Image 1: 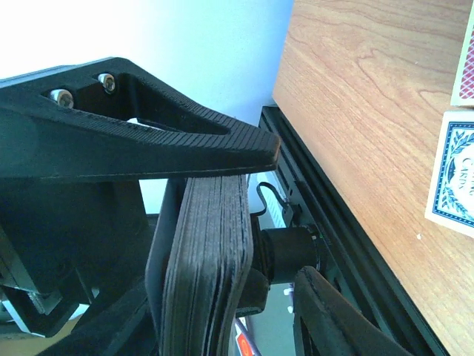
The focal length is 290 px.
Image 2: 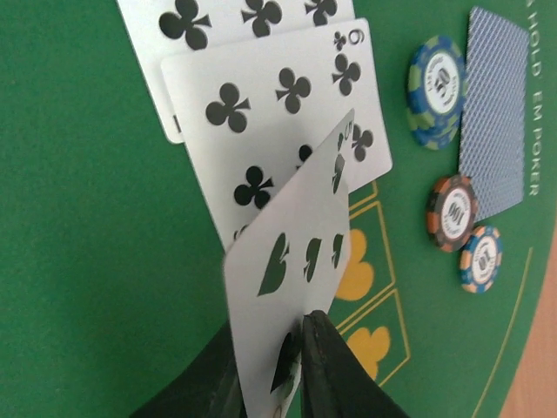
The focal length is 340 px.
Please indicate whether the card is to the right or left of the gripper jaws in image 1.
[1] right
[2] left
1
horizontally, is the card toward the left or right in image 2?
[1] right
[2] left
2
